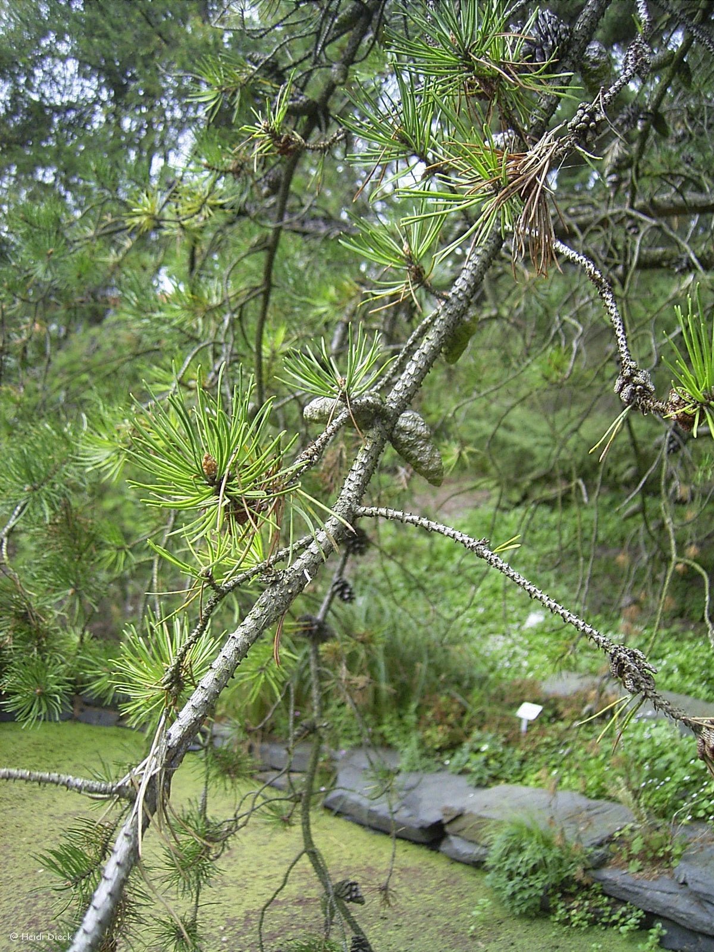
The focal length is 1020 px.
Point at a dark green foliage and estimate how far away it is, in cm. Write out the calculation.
Position in the image: (529, 866)
Edges: (487, 880), (576, 850)
Span in the image = sqrt((576 - 487)^2 + (880 - 850)^2) = 94 px
Real span ≈ 31.3 cm
Depth = focal length * real span / span in the image = 1020 * 31.3 / 94 = 339.6 cm
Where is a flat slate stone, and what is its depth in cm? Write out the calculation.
Position in the image: (541, 812)
Edges: (447, 816), (632, 818)
Span in the image = sqrt((632 - 447)^2 + (818 - 816)^2) = 185 px
Real span ≈ 68.4 cm
Depth = focal length * real span / span in the image = 1020 * 68.4 / 185 = 377.1 cm
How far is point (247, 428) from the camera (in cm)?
175.9
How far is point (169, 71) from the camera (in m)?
3.62
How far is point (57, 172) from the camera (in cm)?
376.3
